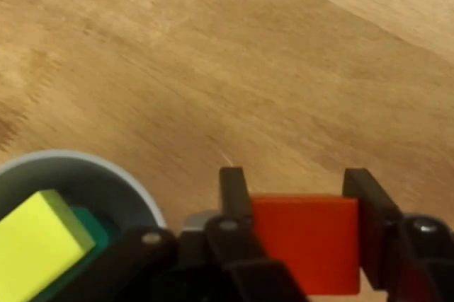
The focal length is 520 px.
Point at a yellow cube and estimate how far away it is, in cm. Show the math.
Position in the image: (27, 254)
Opposite edges: (2, 218), (52, 281)
Size in pixels = sqrt((52 - 2)^2 + (281 - 218)^2) = 80 px
Real size: about 2.9 cm
Depth = focal length * real size / size in pixels = 520 * 2.9 / 80 = 18.9 cm
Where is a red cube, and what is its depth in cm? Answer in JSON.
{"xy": [311, 246], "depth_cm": 15.1}
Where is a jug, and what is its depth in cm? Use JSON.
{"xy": [50, 157], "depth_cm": 19.7}
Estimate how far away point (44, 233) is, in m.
0.186
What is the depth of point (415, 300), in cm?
10.5
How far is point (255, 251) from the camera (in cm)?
11.5
